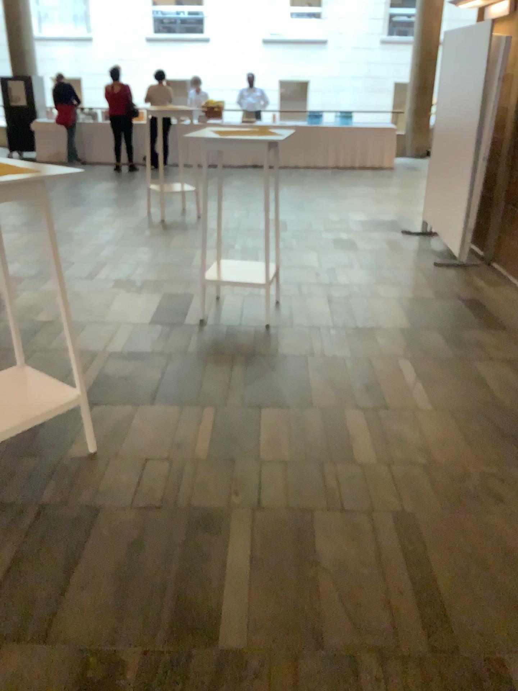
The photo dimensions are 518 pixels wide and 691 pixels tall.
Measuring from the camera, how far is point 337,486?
2.36 metres

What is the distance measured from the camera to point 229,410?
2.90 m

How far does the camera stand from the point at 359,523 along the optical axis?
84.6 inches

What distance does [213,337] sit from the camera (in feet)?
12.0

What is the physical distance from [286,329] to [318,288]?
83cm

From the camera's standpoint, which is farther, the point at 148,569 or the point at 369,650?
the point at 148,569

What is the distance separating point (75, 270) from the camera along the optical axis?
4910 mm

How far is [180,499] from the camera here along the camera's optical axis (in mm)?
2266

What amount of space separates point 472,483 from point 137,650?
56.9 inches

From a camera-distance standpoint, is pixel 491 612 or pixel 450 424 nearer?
pixel 491 612

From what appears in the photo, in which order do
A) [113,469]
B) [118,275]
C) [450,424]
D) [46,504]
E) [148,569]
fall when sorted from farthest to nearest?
1. [118,275]
2. [450,424]
3. [113,469]
4. [46,504]
5. [148,569]

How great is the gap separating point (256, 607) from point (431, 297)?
314 centimetres

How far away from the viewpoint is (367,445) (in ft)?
8.59

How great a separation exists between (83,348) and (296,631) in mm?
2303

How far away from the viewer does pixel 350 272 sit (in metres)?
4.88

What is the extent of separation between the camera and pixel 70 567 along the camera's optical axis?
1948mm

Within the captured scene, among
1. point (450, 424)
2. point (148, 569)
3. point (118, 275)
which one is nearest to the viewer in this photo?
point (148, 569)

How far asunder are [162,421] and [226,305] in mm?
1515

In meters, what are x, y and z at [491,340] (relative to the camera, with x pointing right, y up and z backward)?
(1.46, 0.02, -3.68)

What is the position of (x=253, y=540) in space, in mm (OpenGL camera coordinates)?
(-23, -699, -2072)

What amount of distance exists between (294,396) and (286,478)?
687mm

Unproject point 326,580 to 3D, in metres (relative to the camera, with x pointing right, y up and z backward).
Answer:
(0.22, -0.78, -1.90)

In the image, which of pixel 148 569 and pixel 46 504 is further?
pixel 46 504
